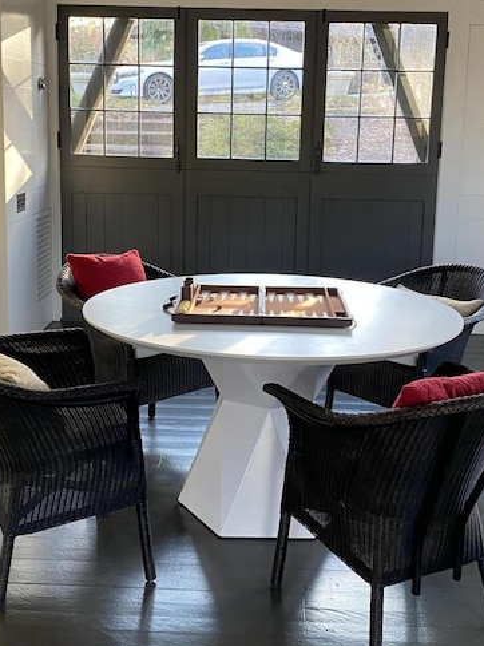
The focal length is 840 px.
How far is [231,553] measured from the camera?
2.93 m

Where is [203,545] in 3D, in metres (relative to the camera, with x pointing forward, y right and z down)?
(2.97, -0.13, 0.77)

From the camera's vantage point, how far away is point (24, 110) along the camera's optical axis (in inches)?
203

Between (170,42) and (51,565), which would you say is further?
(170,42)

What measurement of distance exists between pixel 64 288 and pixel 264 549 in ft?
5.01

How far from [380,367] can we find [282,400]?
3.96 feet

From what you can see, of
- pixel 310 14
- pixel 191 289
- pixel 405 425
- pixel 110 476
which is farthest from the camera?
pixel 310 14

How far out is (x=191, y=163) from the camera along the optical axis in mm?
5814

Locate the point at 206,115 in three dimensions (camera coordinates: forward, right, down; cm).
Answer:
(576, -25, -144)

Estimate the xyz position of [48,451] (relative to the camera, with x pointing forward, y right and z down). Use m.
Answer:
(2.49, -0.57, 0.37)

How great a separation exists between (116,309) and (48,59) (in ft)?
10.5

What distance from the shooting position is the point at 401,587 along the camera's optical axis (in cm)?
277

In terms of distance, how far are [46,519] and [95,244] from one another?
366 cm

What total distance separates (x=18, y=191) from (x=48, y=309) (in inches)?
43.1

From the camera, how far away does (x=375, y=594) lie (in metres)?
2.32

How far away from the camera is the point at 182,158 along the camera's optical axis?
5.81 meters

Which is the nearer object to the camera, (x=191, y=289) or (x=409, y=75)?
(x=191, y=289)

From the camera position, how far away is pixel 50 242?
5.89 m

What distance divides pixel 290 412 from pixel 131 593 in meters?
0.78

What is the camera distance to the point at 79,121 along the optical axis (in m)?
5.84

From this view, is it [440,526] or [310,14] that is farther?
[310,14]

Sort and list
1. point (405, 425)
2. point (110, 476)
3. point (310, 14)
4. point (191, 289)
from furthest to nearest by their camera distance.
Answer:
1. point (310, 14)
2. point (191, 289)
3. point (110, 476)
4. point (405, 425)

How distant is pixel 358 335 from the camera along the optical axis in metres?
2.82
